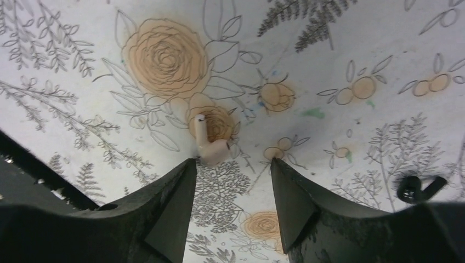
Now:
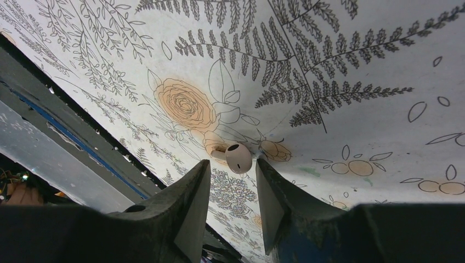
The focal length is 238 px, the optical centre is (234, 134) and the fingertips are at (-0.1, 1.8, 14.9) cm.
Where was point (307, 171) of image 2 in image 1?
[310, 114]
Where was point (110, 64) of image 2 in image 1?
[54, 16]
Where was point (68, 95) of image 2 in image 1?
out of view
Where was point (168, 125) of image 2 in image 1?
[137, 103]
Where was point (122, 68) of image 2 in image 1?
[75, 18]
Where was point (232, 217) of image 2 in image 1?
[214, 236]
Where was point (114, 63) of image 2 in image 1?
[62, 12]
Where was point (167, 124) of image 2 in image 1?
[136, 102]
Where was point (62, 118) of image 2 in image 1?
out of view
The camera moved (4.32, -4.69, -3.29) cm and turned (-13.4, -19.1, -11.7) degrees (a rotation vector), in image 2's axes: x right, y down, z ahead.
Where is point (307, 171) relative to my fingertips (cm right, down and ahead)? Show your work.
In image 1: (310, 114)
Lens distortion: small
Without the rotation = (310, 114) rotated by (13.4, 19.1, 11.7) degrees = (428, 75)
Disparity in x = 428 - 307 = 121 px
Pixels from centre = 428 - 234 = 194 px
Depth = (focal length · move right - pixels from centre · move ahead) / disparity = (238 · 4.32 - 194 · (-3.29)) / 121 = (1028.16 - (-638.26)) / 121 = 1666.42 / 121 = 13.8 cm
Right of the camera = (x - centre x) · depth / focal length = (307 - 234) · 13.8 / 238 = 4.2 cm
Down from the camera = (y - centre y) · depth / focal length = (171 - 134) · 13.8 / 238 = 2.1 cm
From the fingertips = (right, down, depth) - fingertips = (4.2, 2.1, 13.8) - (-0.1, 1.8, 14.9) = (4.3, 0.3, -1.1) cm
Between the fingers? maybe
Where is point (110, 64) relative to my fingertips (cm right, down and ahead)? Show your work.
In image 1: (54, 16)
Lens distortion: small
Without the rotation = (54, 16) rotated by (13.4, 19.1, 11.7) degrees = (169, -64)
Disparity in y = -64 - 64 = -128 px
Pixels from centre = -64 - 134 = -198 px
Depth = (focal length · move down - pixels from centre · move ahead) / disparity = (238 · (-4.69) - (-198) · (-3.29)) / (-128) = (-1116.22 - 651.42) / (-128) = -1767.64 / (-128) = 13.8 cm
Right of the camera = (x - centre x) · depth / focal length = (110 - 234) · 13.8 / 238 = -7.2 cm
Down from the camera = (y - centre y) · depth / focal length = (64 - 134) · 13.8 / 238 = -4.1 cm
From the fingertips = (right, down, depth) - fingertips = (-7.2, -4.1, 13.8) - (-0.1, 1.8, 14.9) = (-7.1, -5.9, -1.1) cm
Between the fingers? no
